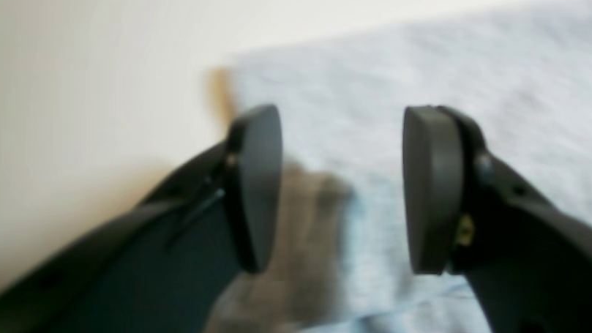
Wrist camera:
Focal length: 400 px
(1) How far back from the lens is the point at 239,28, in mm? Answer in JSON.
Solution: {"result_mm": 185}
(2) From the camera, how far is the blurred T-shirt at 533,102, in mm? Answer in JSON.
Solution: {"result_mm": 150}
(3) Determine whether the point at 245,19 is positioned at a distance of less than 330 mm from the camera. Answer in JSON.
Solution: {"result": true}
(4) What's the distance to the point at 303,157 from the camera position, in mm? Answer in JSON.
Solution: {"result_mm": 168}
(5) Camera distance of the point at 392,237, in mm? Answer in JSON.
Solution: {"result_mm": 153}
